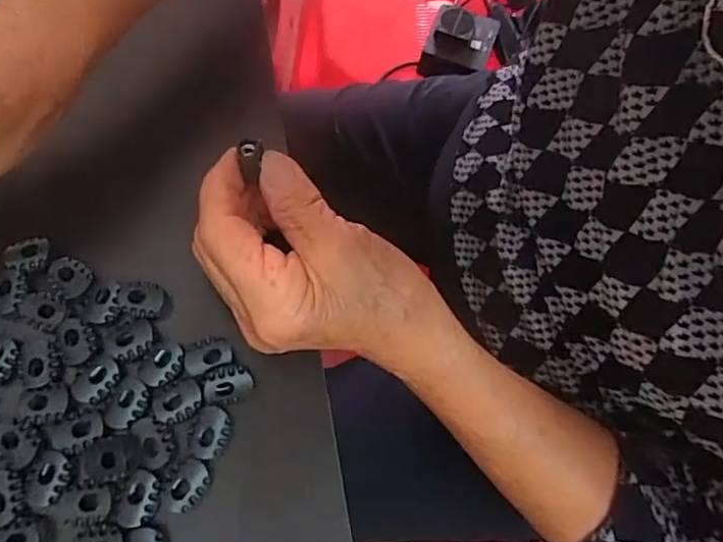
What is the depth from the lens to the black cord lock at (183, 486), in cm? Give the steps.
Edges: (204, 462), (164, 514)
True span parallel to the image plane ≈ 2.7 cm
Apparent span = √((204 − 164)² + (514 − 462)²) = 66 px
Focal length ≈ 570 px
Depth = focal length × true span / apparent span = 570 × 2.7 / 66 = 23.3 cm
